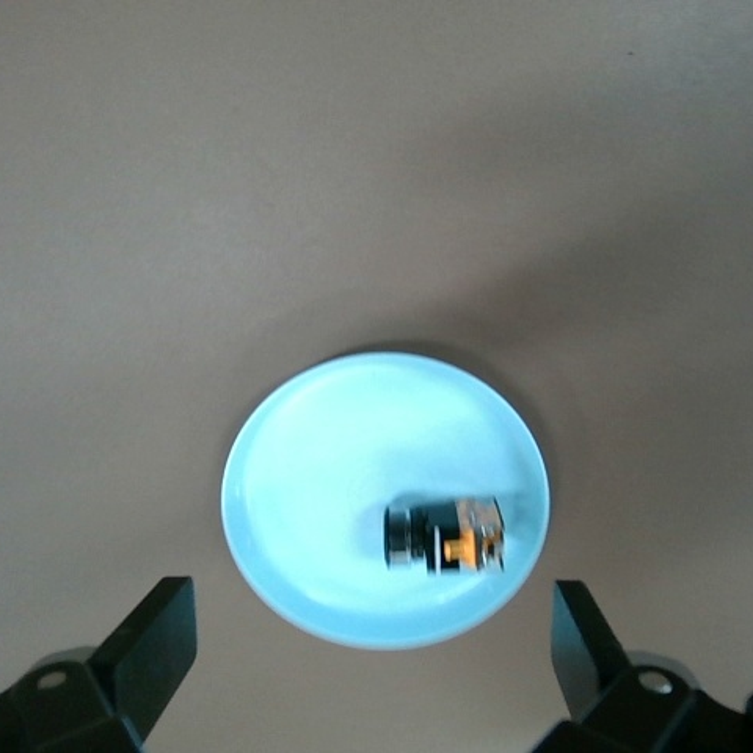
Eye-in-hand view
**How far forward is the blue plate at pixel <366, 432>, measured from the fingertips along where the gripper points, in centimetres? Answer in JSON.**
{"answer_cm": 18.3}

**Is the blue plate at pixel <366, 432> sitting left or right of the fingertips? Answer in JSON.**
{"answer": "left"}

